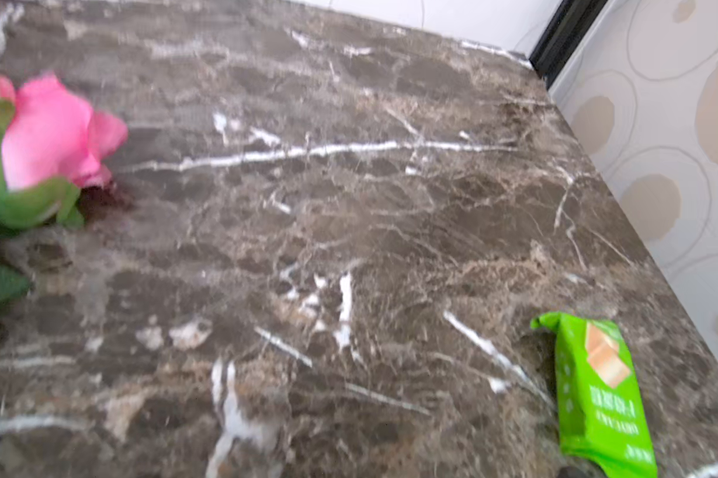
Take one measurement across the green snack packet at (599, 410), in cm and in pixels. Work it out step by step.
True size ≈ 4.1 cm
Edges: (559, 420), (641, 400)
Size in the image = sqrt((641 - 559)^2 + (420 - 400)^2) = 84 px
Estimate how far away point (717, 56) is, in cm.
30.5
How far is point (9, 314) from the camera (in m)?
0.155
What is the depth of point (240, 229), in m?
0.204
